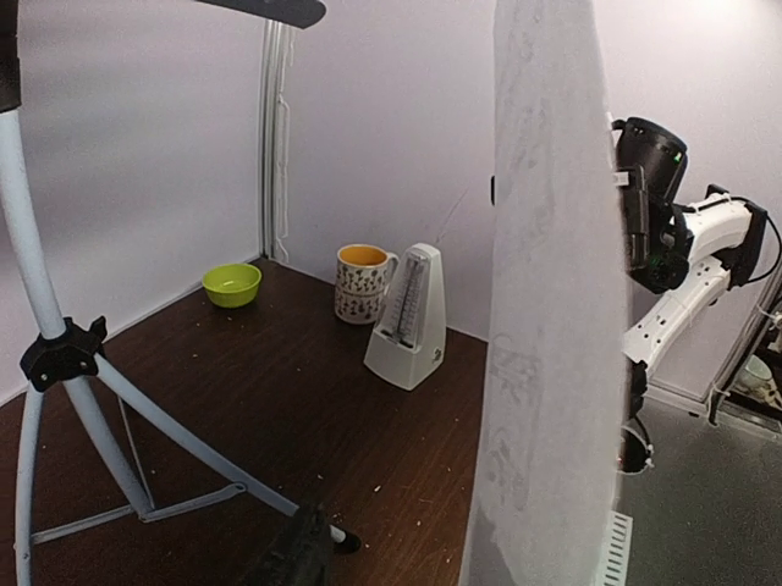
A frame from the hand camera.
In terms of width, is the white metronome at pixel 406,350 larger than 16 cm? Yes or no?
Answer: no
Locate the yellow-green bowl at pixel 237,293 first; is the patterned mug at pixel 364,267 on its left or right side in the image?
Answer: right
in this photo, which way does the white metronome at pixel 406,350 have to slide to end up at the yellow-green bowl at pixel 237,293: right or left?
Answer: left
